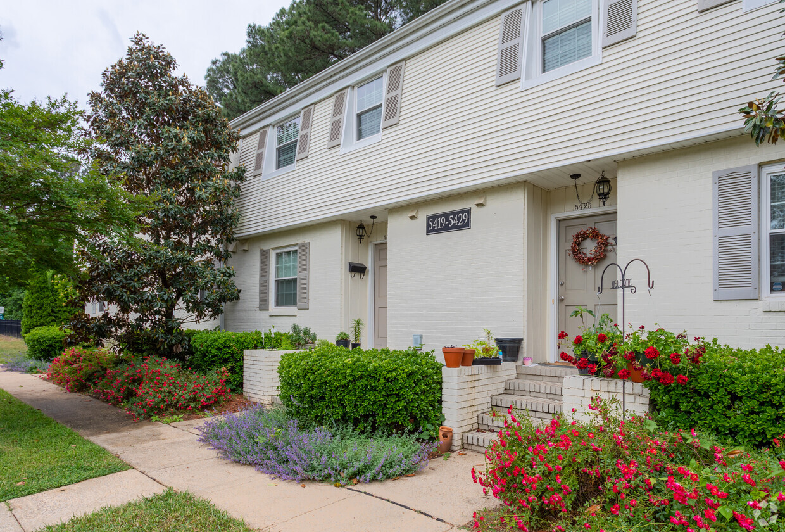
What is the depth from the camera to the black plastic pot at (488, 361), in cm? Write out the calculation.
Edge pixels: (472, 361), (501, 360)
True size across the line of sight ≈ 35.4 cm
Size in pixels = sqrt((501 - 472)^2 + (361 - 360)^2) = 29 px
Focal length ≈ 500 px
Depth = focal length * true size / size in pixels = 500 * 35.4 / 29 = 610.3 cm
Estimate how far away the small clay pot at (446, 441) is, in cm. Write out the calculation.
Edge pixels: (445, 425), (443, 453)
True size across the line of sight ≈ 29.7 cm
Size in pixels = sqrt((445 - 443)^2 + (453 - 425)^2) = 28 px
Depth = focal length * true size / size in pixels = 500 * 29.7 / 28 = 530.4 cm
